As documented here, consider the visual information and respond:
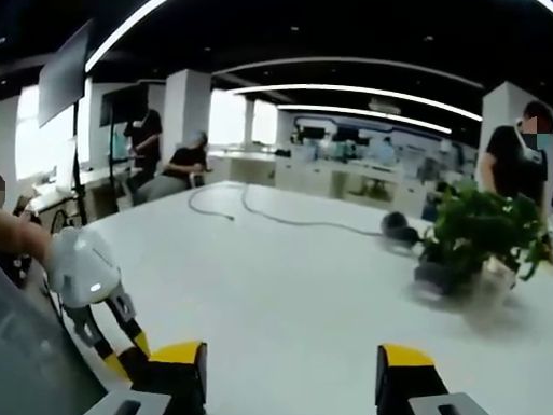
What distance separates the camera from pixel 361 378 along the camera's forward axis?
229mm

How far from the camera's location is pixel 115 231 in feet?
2.04

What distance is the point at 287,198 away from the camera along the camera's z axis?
1.09m

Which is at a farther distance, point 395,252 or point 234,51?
point 234,51

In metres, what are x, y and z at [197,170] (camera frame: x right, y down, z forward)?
(-0.823, -0.397, 2.282)

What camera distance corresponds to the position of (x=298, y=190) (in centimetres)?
290.3

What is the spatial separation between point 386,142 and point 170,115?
4.59 metres

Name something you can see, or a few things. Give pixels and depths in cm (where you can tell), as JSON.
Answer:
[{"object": "plant", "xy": [478, 237], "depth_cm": 34.7}, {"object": "chair", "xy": [3, 356]}, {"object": "cable", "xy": [294, 223]}, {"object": "table", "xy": [289, 291], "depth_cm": 42.2}]

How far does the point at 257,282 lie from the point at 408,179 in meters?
2.65

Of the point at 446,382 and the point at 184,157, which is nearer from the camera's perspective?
the point at 446,382

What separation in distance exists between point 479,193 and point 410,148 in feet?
16.99

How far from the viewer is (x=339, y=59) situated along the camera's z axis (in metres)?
2.97

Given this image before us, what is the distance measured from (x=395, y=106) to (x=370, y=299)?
5.56 meters

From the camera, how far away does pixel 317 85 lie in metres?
4.33

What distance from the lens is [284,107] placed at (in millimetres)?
5362

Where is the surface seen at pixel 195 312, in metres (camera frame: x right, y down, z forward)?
(-0.142, 0.175, 0.345)

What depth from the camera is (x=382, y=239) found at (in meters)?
0.69

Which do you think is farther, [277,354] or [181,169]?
[181,169]
